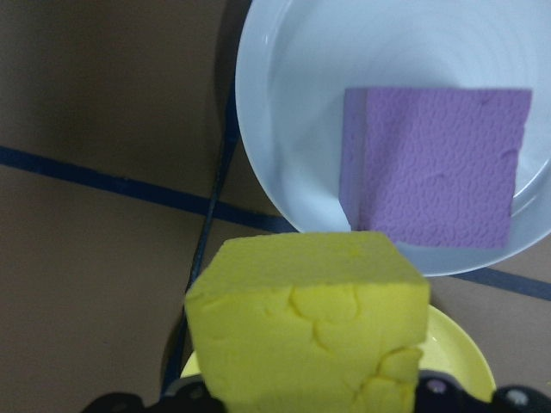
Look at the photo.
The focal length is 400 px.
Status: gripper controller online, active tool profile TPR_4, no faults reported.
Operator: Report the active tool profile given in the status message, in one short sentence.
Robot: The active tool profile is TPR_4.
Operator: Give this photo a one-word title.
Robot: Sorting
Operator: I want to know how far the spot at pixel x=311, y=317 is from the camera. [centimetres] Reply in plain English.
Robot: The camera sees the spot at pixel x=311, y=317 at a depth of 10.1 cm.
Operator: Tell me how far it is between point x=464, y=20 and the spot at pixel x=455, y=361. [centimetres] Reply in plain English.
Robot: The estimated distance from the spot at pixel x=455, y=361 to point x=464, y=20 is 19.9 cm.
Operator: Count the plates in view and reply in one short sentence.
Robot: There are two plates in view.
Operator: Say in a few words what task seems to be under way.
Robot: Placing foam blocks on plates
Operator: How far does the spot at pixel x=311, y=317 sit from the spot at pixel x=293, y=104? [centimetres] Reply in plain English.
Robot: From the spot at pixel x=293, y=104 to the spot at pixel x=311, y=317 it is 13.8 cm.
